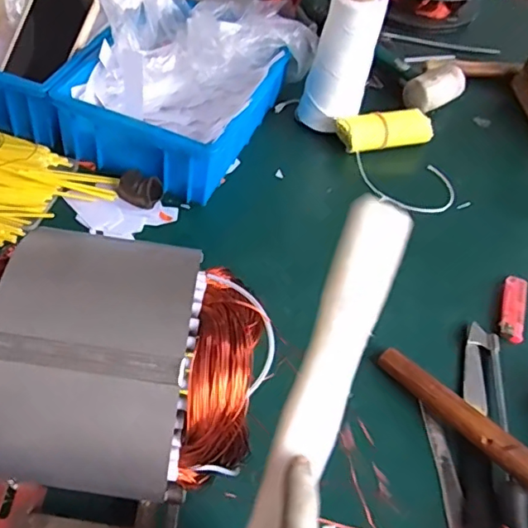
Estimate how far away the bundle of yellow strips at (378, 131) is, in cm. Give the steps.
Opposite edges: (338, 137), (431, 124)
Real size ≈ 11.8 cm
Apparent size = √((431 − 338)² + (137 − 124)²) = 94 px
Focal length ≈ 530 px
Distance = focal length × real size ÷ apparent size = 530 × 11.8 ÷ 94 = 66.5 cm
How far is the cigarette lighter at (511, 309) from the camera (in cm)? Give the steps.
Opposite edges: (515, 276), (510, 342)
Real size ≈ 6.7 cm
Apparent size = √((515 − 510)² + (342 − 276)²) = 66 px
Distance = focal length × real size ÷ apparent size = 530 × 6.7 ÷ 66 = 53.8 cm
